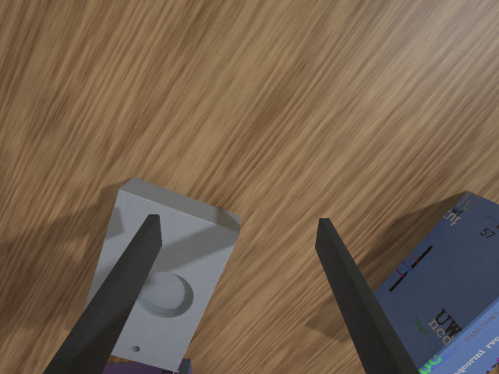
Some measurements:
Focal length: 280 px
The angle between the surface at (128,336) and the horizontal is 0°.
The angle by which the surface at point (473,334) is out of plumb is 90°.
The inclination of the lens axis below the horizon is 71°.
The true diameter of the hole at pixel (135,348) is 0.6 cm.
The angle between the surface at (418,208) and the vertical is 90°.
